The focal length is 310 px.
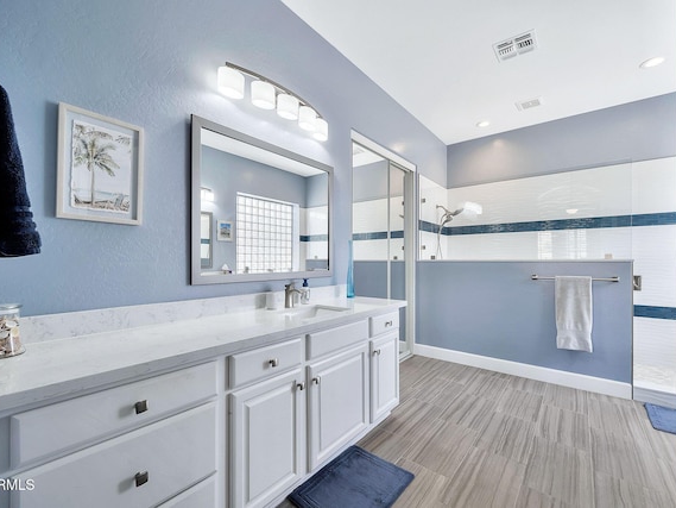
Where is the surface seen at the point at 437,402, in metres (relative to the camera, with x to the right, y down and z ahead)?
(0.81, 1.21, 2.53)

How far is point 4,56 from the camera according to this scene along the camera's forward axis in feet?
3.27

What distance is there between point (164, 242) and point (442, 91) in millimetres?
2807

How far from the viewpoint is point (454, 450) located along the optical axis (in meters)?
1.90

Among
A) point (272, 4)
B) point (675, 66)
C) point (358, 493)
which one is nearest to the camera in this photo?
point (358, 493)

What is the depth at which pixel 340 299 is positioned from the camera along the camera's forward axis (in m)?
2.36

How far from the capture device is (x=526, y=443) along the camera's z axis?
2002 mm

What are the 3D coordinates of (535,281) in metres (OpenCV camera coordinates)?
(1.94, 0.27, 3.10)

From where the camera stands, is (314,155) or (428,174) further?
(428,174)

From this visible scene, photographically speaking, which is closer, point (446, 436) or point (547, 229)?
point (446, 436)

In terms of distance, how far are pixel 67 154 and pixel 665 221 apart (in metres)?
4.48

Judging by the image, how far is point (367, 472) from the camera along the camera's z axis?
65.5 inches

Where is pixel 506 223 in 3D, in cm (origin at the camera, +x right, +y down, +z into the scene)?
(199, -37, 370)

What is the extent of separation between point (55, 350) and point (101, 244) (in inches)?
16.5

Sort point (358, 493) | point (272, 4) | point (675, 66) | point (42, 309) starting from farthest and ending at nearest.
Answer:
point (675, 66)
point (272, 4)
point (358, 493)
point (42, 309)

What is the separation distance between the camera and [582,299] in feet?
9.23

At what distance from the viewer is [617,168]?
3.12 m

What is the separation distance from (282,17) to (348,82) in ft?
2.37

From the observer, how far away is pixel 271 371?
1.29 meters

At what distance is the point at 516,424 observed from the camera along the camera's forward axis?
87.8 inches

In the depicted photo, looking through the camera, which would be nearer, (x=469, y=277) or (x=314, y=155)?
(x=314, y=155)

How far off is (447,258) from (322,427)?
306cm

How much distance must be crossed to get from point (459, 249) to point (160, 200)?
3553mm
